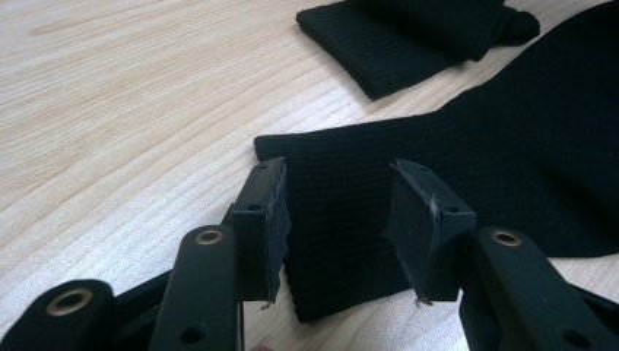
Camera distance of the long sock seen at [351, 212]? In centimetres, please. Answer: 11.5
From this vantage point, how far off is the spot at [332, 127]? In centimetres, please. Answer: 15.0
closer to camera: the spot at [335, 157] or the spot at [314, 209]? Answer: spot at [314, 209]
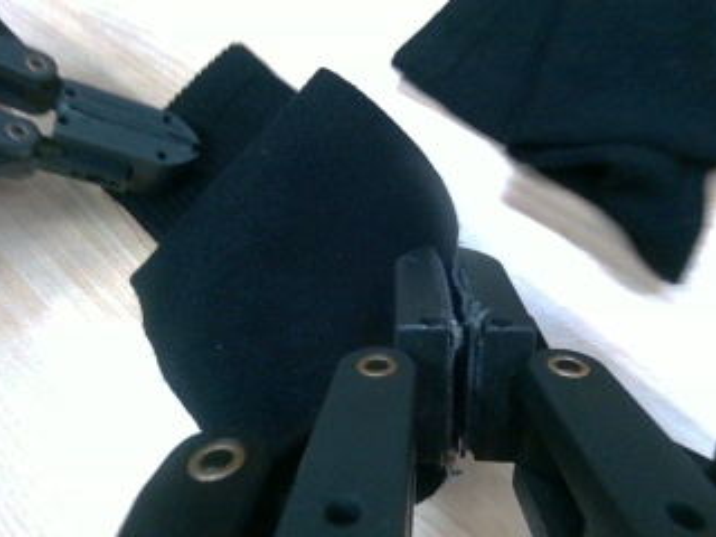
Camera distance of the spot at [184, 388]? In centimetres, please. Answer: 14.5
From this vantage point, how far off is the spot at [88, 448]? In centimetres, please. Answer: 15.3
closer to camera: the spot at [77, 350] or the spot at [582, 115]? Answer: spot at [582, 115]
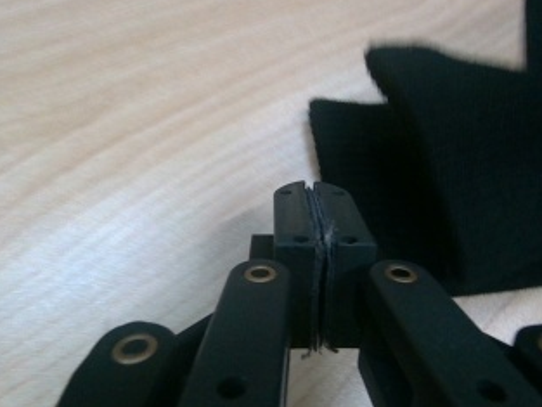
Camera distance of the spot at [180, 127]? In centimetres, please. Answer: 13.9
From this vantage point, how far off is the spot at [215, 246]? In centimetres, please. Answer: 12.0
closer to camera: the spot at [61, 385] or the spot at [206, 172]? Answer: spot at [61, 385]
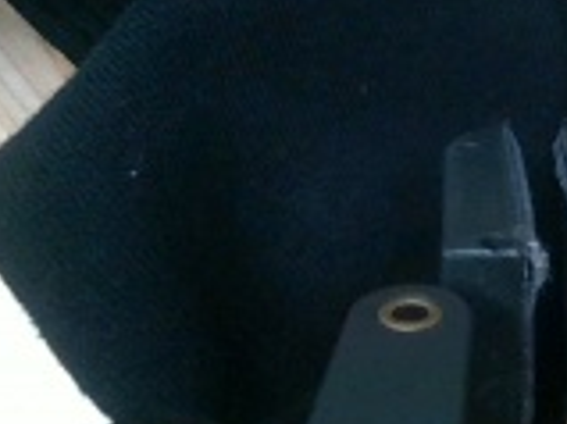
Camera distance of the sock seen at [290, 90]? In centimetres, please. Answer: 10.9
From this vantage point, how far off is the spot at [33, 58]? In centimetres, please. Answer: 15.3
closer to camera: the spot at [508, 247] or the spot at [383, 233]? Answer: spot at [508, 247]
